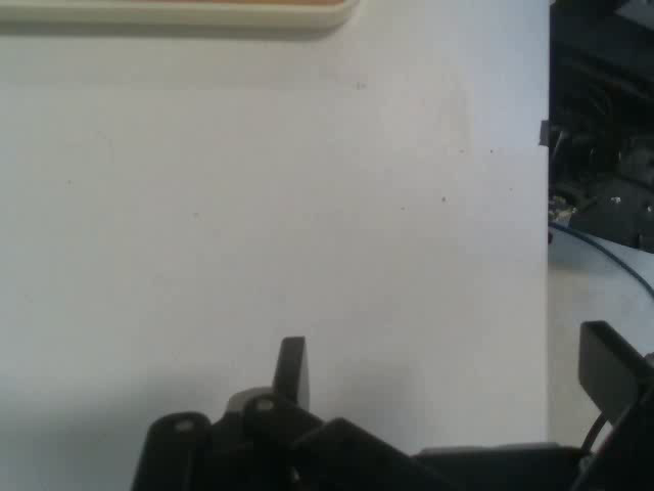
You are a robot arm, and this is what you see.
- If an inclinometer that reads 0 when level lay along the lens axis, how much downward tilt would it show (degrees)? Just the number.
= 83
